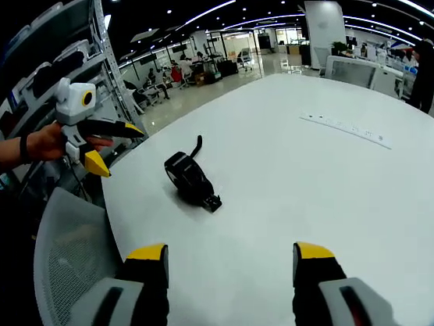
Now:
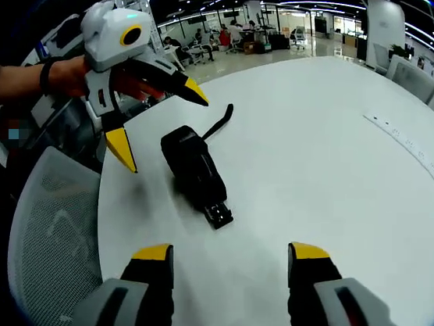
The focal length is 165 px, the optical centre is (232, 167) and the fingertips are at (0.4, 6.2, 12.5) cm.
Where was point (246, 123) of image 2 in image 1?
[214, 148]
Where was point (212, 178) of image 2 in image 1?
[203, 181]
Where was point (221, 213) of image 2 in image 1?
[213, 201]
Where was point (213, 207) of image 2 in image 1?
[207, 199]
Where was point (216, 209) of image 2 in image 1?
[209, 200]
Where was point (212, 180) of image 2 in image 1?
[203, 182]
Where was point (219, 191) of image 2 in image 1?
[209, 190]
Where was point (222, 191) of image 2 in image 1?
[211, 190]
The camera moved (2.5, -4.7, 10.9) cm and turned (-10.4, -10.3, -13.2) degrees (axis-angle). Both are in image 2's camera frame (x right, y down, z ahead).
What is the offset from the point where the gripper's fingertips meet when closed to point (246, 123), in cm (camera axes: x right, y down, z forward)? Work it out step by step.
In image 1: (214, 148)
Lens distortion: small
With the camera's turn undone = (214, 148) rotated by (10.4, 10.3, 13.2) degrees = (252, 117)
Parallax in x = 252 − 246 = 6 px, too small to triangulate
Depth by eye ≈ 30.7 cm
Right of the camera ≈ 2.7 cm
Down from the camera ≈ -8.5 cm
From the fingertips = (right, down, depth) − fingertips = (2.7, -8.5, 30.7) − (0.4, 6.2, 12.5) = (2.3, -14.7, 18.2) cm
Would the fingertips close on that exact spot? no
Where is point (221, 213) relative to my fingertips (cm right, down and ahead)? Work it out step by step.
In image 1: (213, 201)
Lens distortion: small
With the camera's turn undone = (213, 201) rotated by (10.4, 10.3, 13.2) degrees = (239, 169)
Parallax in y = 169 − 213 = -44 px
Pixels from centre = 169 − 167 = 2 px
Depth = (focal length × move down − pixels from centre × move ahead) / parallax = (165 × (-4.7) − 2 × 10.9) / (-44) = (-775.5 − 21.8) / (-44) = -797.3 / (-44) = 18.1 cm
Right of the camera = (x − centre x) × depth / focal length = (221 − 232) × 18.1 / 165 = -1.2 cm
Down from the camera = (y − centre y) × depth / focal length = (213 − 167) × 18.1 / 165 = 5.0 cm
From the fingertips = (right, down, depth) − fingertips = (-1.2, 5.0, 18.1) − (0.4, 6.2, 12.5) = (-1.6, -1.2, 5.6) cm
Would the fingertips close on that exact spot? no
